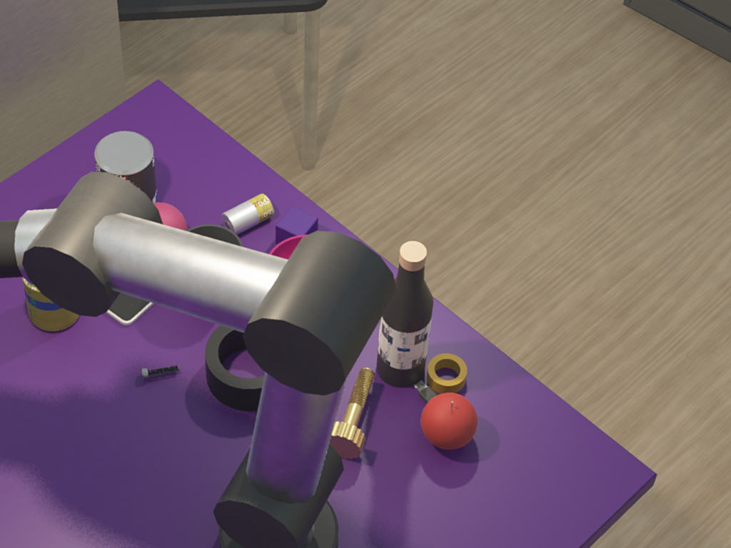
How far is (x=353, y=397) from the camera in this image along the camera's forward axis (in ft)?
6.719

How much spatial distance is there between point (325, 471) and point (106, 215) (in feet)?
1.197

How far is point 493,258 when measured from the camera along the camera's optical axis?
10.733 ft

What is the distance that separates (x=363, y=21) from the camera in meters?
3.649

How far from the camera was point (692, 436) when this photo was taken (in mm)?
3046

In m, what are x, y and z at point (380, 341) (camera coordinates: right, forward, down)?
(0.018, 2.055, 0.081)

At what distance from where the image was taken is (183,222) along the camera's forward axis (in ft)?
7.121

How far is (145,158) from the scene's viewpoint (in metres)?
2.157

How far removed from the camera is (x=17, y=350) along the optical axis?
2.103m

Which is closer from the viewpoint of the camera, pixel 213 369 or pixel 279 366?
pixel 279 366

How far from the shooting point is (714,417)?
3.072 m

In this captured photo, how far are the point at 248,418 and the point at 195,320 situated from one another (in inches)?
6.29

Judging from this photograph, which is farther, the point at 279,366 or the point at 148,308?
the point at 148,308

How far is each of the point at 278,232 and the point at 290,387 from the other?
0.637 meters

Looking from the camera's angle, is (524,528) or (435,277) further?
(435,277)

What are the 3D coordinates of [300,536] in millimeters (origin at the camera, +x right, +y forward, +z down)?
(-68, 1815, 278)

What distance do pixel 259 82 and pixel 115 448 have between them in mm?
1618

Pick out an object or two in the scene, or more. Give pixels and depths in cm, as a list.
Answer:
- battery [248,214]: 221.2 cm
- plug [425,391]: 208.5 cm
